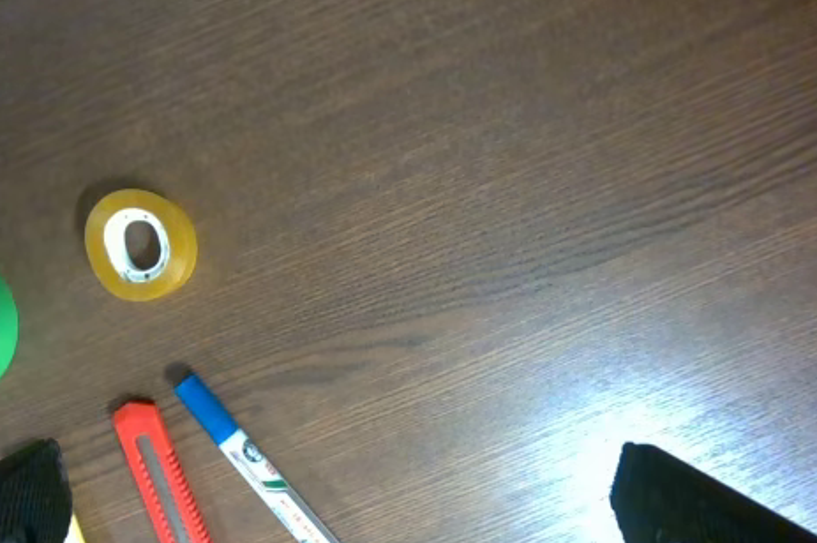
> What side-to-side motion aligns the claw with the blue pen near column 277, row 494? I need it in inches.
Close to 1.5 in left.
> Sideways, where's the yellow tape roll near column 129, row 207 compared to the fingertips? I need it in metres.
Probably 0.111 m left.
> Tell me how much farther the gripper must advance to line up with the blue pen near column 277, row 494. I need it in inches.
6.0 in in the pointing direction.
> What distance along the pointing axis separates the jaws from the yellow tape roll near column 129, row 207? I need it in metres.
0.203 m in the pointing direction.
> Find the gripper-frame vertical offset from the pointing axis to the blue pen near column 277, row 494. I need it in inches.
Go 6.5 in down.
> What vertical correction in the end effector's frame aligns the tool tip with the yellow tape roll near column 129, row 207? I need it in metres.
The gripper should go 0.024 m down.
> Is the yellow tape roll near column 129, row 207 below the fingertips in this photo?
No.
